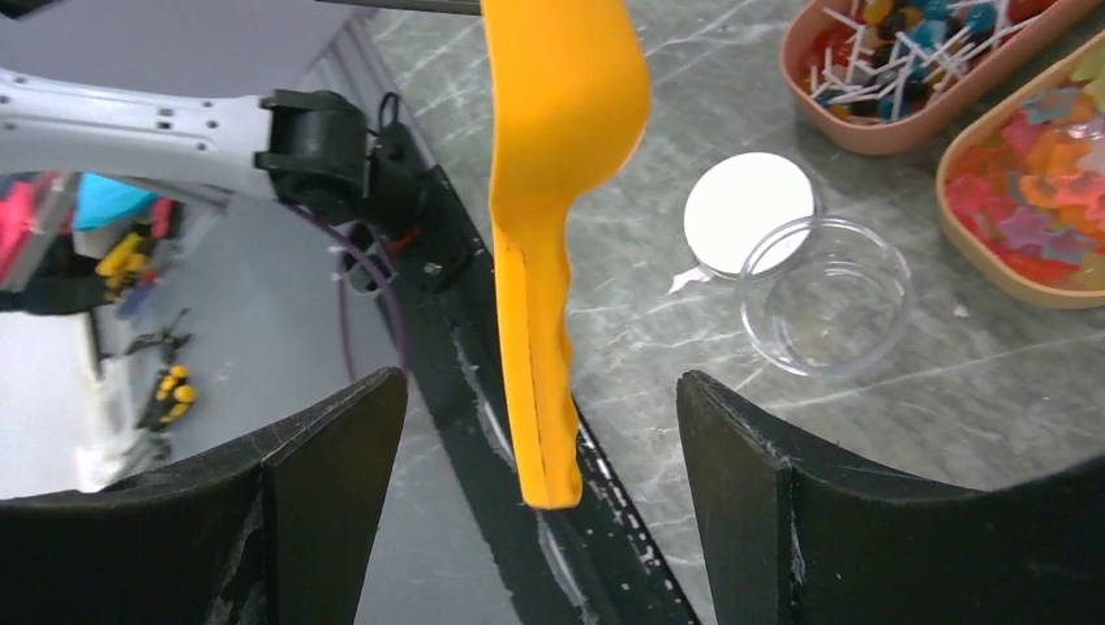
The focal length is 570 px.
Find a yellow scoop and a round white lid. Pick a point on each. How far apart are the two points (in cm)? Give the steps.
Yellow scoop: pixel (570, 70), depth ≈ 14.3 cm
Round white lid: pixel (749, 195), depth ≈ 36.5 cm
Gap across the image ≈ 12.0 cm
Depth gap = 36.5 - 14.3 = 22.2 cm
Total distance = √(gap across the image² + depth gap²) = √(12.0² + 22.2²) = 25.2 cm
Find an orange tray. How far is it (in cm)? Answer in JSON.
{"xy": [880, 139], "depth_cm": 31.2}
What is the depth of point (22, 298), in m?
1.119
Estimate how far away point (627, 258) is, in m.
0.416
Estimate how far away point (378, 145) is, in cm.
57.2
